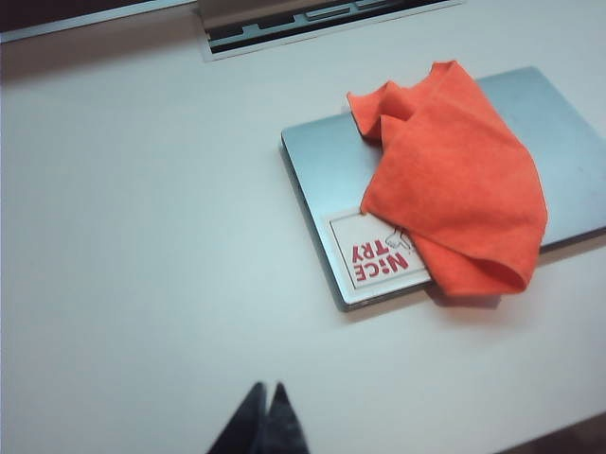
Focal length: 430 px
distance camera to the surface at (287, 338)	0.376 metres
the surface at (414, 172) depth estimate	0.399 metres
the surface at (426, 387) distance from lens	0.348 metres
